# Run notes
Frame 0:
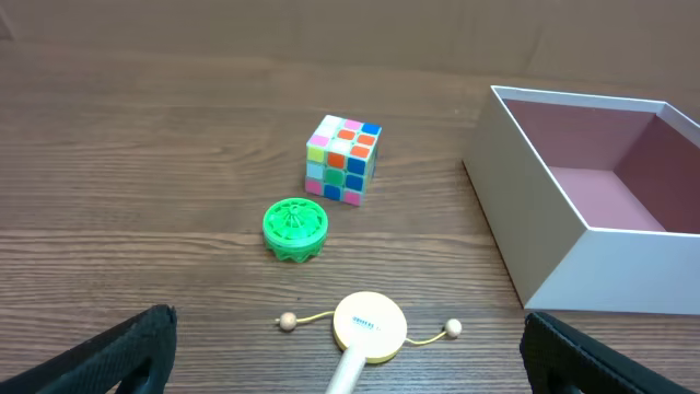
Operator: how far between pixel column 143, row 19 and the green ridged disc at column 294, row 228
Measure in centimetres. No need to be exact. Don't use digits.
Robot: Forty-six centimetres
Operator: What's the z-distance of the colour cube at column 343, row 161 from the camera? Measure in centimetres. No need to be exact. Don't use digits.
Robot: Thirty-one centimetres
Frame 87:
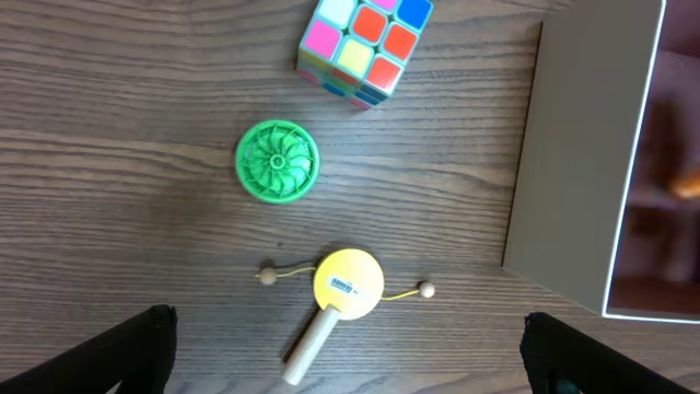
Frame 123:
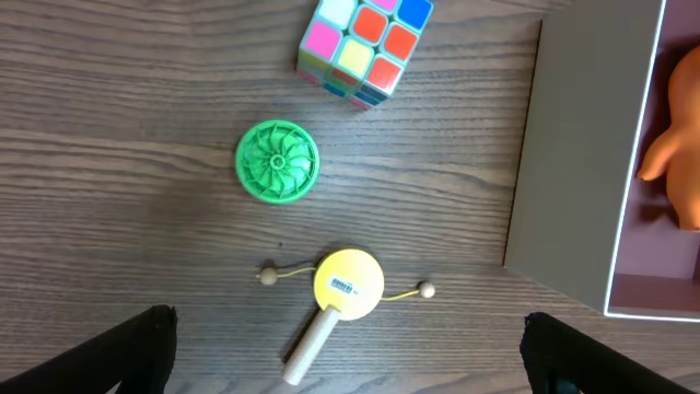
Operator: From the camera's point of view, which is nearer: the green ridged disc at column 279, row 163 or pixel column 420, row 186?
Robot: The green ridged disc at column 279, row 163
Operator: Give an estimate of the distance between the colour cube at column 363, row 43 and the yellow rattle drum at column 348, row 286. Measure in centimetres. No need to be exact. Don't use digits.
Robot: Sixteen centimetres
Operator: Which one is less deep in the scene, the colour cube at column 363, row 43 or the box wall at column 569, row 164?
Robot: The colour cube
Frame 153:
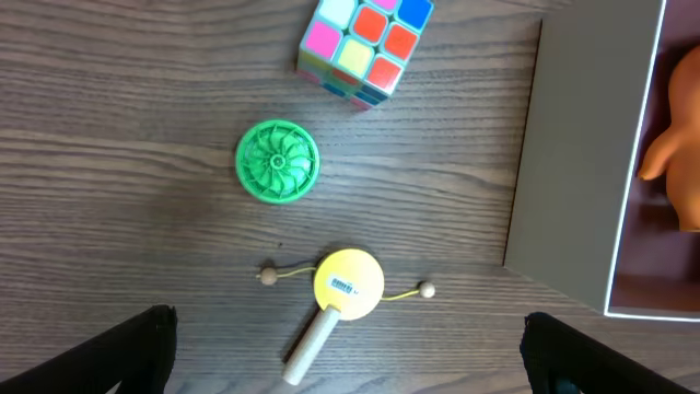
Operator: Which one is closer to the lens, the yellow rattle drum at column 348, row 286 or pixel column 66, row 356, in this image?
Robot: Pixel column 66, row 356
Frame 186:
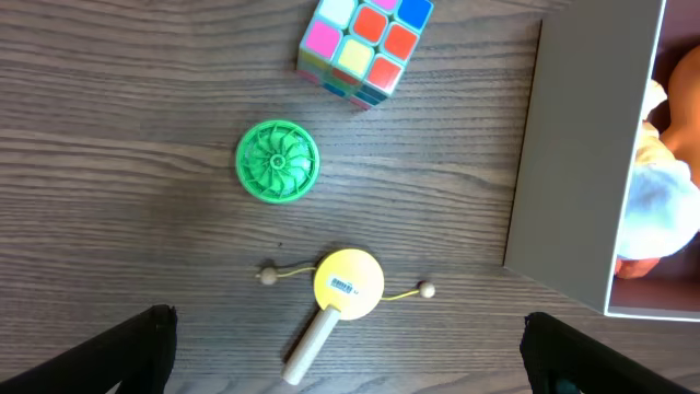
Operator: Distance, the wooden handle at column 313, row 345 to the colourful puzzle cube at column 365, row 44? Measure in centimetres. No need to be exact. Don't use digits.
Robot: Nineteen centimetres
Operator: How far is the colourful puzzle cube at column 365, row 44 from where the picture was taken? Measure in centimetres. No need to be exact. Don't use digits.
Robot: Nineteen centimetres
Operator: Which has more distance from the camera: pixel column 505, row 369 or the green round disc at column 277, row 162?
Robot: Pixel column 505, row 369
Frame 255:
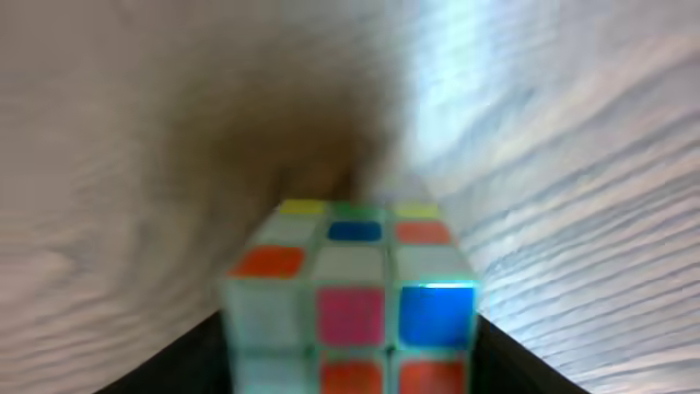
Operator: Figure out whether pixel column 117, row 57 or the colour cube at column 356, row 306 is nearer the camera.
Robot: The colour cube at column 356, row 306
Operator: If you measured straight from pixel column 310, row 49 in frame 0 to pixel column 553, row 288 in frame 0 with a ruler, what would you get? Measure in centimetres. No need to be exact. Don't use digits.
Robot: Forty-nine centimetres
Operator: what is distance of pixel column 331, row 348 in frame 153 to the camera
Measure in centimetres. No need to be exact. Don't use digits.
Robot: Twenty-six centimetres
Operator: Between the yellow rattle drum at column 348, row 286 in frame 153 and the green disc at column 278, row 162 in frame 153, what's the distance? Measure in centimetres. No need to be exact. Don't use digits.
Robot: Ten centimetres
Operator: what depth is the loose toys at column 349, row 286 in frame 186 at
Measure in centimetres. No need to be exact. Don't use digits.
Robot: Twenty-five centimetres
